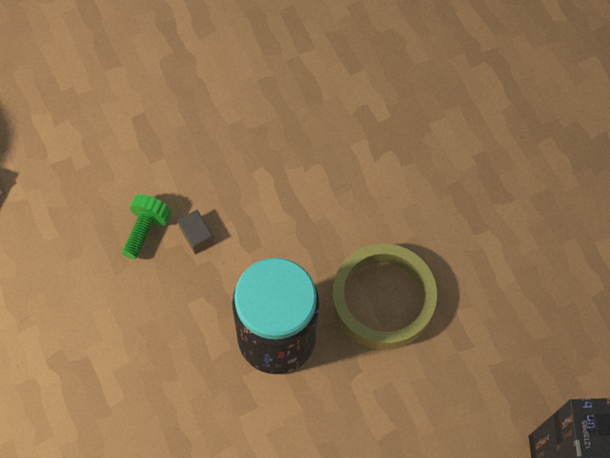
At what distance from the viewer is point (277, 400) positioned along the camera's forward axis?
952 millimetres

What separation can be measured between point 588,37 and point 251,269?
0.48m

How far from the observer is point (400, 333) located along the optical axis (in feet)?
3.12

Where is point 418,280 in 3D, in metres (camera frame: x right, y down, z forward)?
(0.108, 0.049, 0.987)

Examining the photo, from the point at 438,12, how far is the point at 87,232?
0.43 m

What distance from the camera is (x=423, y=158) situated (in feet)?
3.43

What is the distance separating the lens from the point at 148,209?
0.98 m

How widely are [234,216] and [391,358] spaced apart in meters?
0.20

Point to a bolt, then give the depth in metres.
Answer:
(146, 219), 0.988 metres

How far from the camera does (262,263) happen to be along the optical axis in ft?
2.84

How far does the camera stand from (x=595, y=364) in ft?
3.18

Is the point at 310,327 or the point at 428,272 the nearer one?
the point at 310,327

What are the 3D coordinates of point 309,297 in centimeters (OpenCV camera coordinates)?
(0.3, 5.6, 85.7)

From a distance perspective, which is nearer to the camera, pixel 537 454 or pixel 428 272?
pixel 537 454

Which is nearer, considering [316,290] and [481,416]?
[316,290]

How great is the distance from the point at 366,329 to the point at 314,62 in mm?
298

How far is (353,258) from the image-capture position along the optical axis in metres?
0.98

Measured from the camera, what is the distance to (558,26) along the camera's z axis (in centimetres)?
110.6
